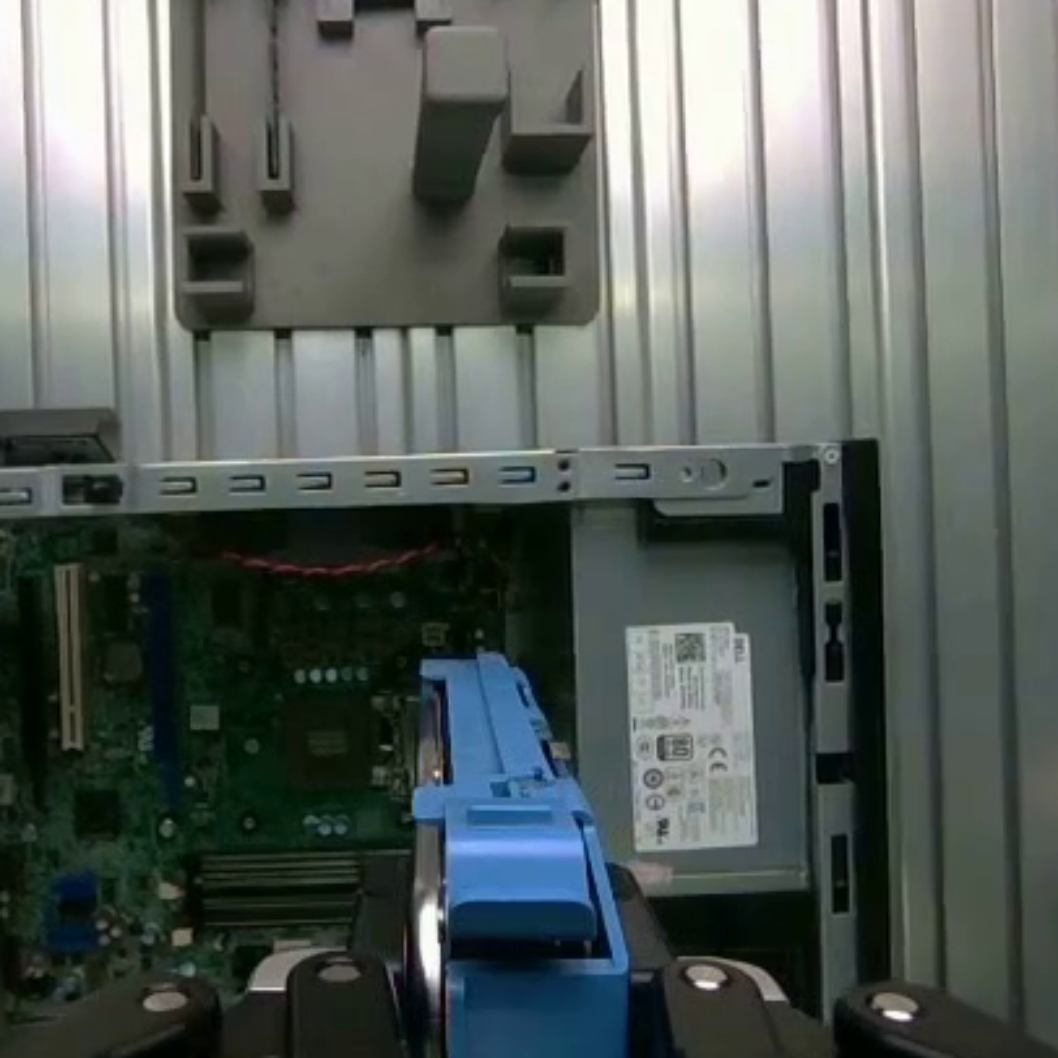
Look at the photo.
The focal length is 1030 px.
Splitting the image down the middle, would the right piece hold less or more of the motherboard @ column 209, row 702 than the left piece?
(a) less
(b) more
a
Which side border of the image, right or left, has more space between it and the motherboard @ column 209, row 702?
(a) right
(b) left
a
